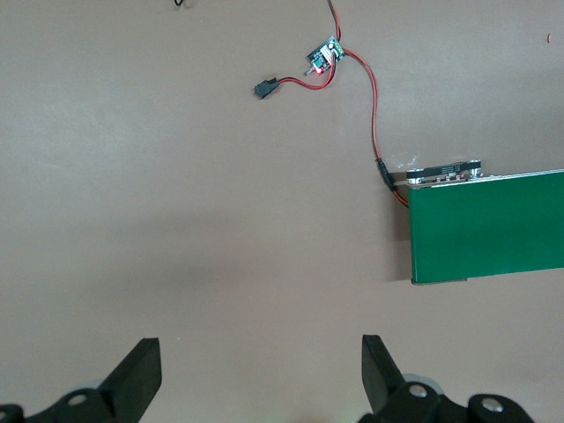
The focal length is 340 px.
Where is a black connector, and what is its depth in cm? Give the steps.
Location: (265, 87)
Edge pixels: (256, 94), (276, 79)
Size in the image = √((276 − 256)² + (94 − 79)²) = 25 px
True size ≈ 3.8 cm
Distance from the camera = focal length × true size / size in the image = 340 × 3.8 / 25 = 51.7 cm
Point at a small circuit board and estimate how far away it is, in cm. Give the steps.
Location: (330, 52)
Edge pixels: (305, 72), (339, 45)
Size in the image = √((339 − 305)² + (72 − 45)²) = 43 px
True size ≈ 6.3 cm
Distance from the camera = focal length × true size / size in the image = 340 × 6.3 / 43 = 49.8 cm
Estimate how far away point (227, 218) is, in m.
0.581
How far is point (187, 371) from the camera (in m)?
0.642
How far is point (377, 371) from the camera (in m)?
0.122
